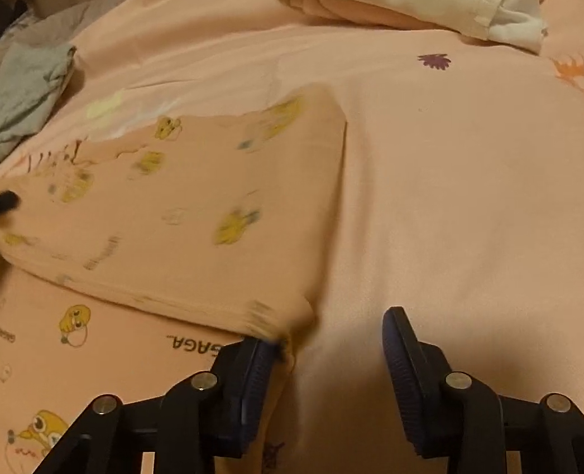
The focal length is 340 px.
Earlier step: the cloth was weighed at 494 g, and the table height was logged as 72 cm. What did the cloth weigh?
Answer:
494 g
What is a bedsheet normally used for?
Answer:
Covering a mattress
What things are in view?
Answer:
Peach printed cloth, peach sheet, grey-green cloth, black gripper fingers
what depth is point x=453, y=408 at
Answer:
6.8 cm.
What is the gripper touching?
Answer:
Peach printed cloth
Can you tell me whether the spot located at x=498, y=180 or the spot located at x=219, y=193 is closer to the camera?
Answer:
The spot located at x=498, y=180.
